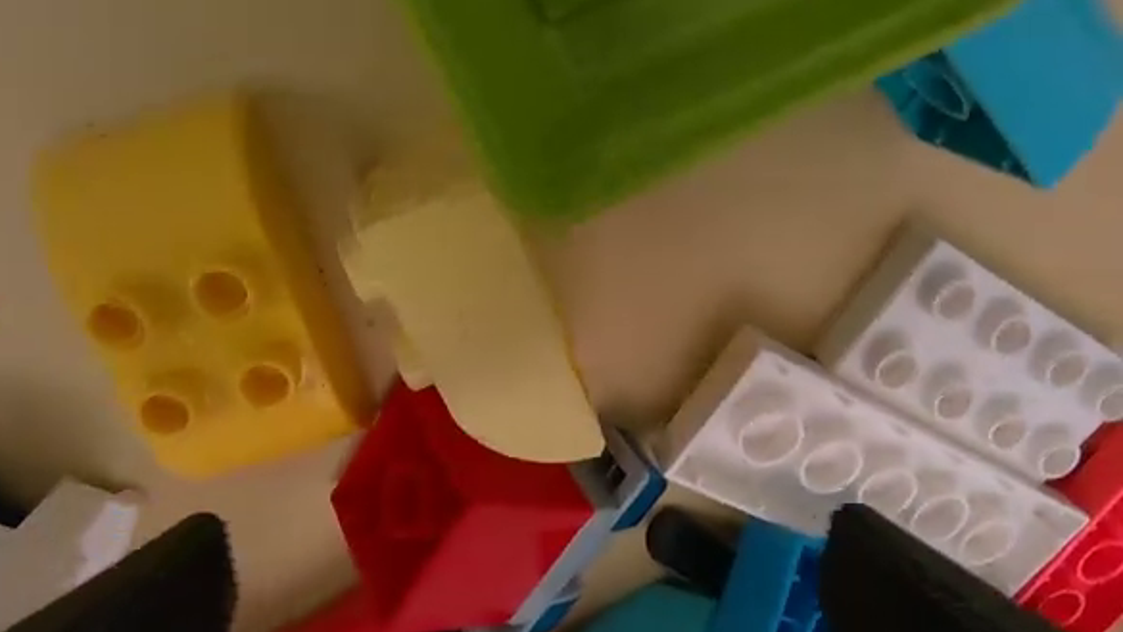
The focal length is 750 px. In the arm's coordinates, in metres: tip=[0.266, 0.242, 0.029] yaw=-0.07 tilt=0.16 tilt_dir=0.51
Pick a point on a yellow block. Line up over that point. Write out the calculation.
Yellow block: at (202, 285)
Spot straight below the gripper: (501, 414)
Gap right in the picture ≈ -0.047 m
Gap up in the picture ≈ 0.023 m
Picture right, in the arm's axes = (cos(yaw), sin(yaw)) = (cos(-0.07), sin(-0.07)) = (0.998, -0.070)
Picture up, in the arm's axes = (-sin(yaw), cos(yaw)) = (0.070, 0.998)
Move = gap right × picture right + gap up × picture up = -0.047 × (0.998, -0.070) + 0.023 × (0.070, 0.998) = (-0.045, 0.026) m
New position = tip + move = (0.266, 0.242) + (-0.045, 0.026) = (0.221, 0.268) m
Length of the move = √((-0.045)² + 0.026²) = 0.052 m
Lined up already (within 0.02 m)? 0.052 ≥ 0.02, so no
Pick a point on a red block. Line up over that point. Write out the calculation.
Red block: at (432, 504)
Spot straight below the gripper: (501, 414)
Gap right in the picture ≈ -0.013 m
Gap up in the picture ≈ -0.021 m
Picture right, in the arm's axes = (cos(yaw), sin(yaw)) = (cos(-0.07), sin(-0.07)) = (0.998, -0.070)
Picture up, in the arm's axes = (-sin(yaw), cos(yaw)) = (0.070, 0.998)
Move = gap right × picture right + gap up × picture up = -0.013 × (0.998, -0.070) + (-0.021) × (0.070, 0.998) = (-0.014, -0.020) m
New position = tip + move = (0.266, 0.242) + (-0.014, -0.020) = (0.252, 0.222) m
Length of the move = √((-0.014)² + (-0.020)²) = 0.024 m
Lined up already (within 0.02 m)? 0.024 ≥ 0.02, so no
